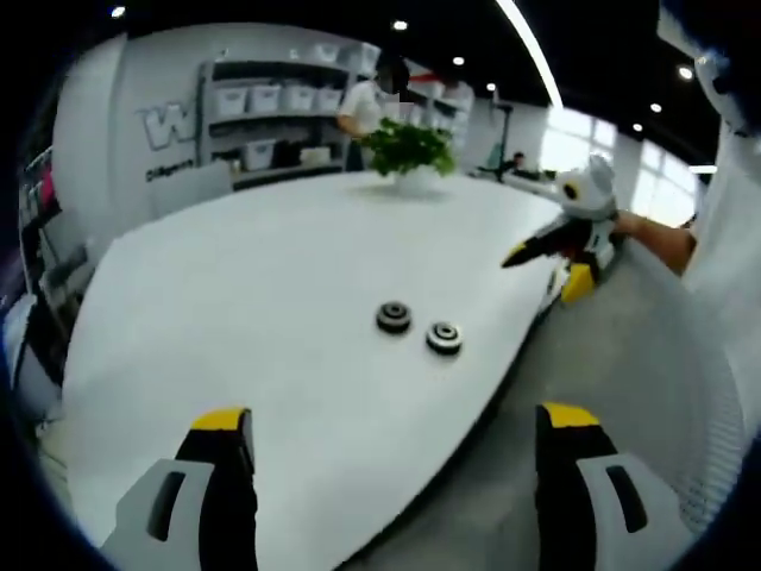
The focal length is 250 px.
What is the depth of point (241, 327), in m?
0.28
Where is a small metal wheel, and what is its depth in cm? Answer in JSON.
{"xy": [395, 315], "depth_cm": 29.2}
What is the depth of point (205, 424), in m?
0.07
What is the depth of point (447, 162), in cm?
84.3
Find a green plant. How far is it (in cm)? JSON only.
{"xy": [402, 148], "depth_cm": 78.5}
